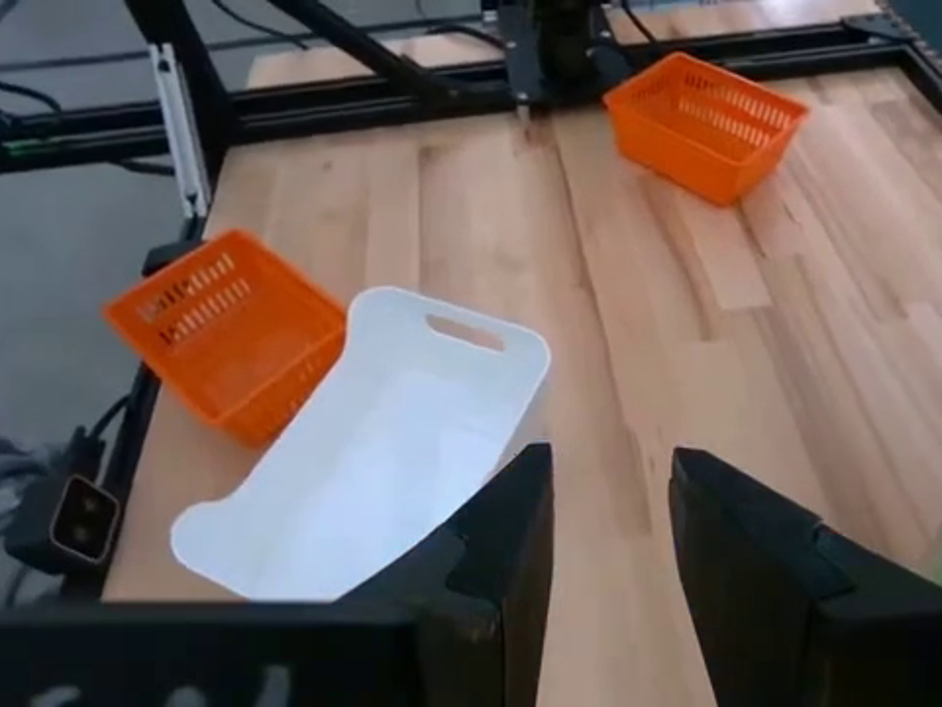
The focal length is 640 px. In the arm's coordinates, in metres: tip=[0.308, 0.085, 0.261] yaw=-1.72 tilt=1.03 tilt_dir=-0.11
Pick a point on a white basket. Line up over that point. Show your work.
White basket: pixel (369, 452)
Going straight down, the gripper lands: below the image
Gap right in the image: about -0.155 m
Gap up in the image: about 0.162 m
Image right, in the arm's axes = (cos(yaw), sin(yaw)) = (cos(-1.72), sin(-1.72)) = (-0.149, -0.989)
Image up, in the arm's axes = (-sin(yaw), cos(yaw)) = (0.989, -0.149)
Move = gap right * image right + gap up * image up = -0.155 * (-0.149, -0.989) + 0.162 * (0.989, -0.149) = (0.183, 0.129) m
New position = tip + move = (0.308, 0.085) + (0.183, 0.129) = (0.491, 0.214) m
Length of the move = sqrt(0.183^2 + 0.129^2) = 0.224 m
Lined up to begin with (within 0.02 m)? 0.224 >= 0.02, so no
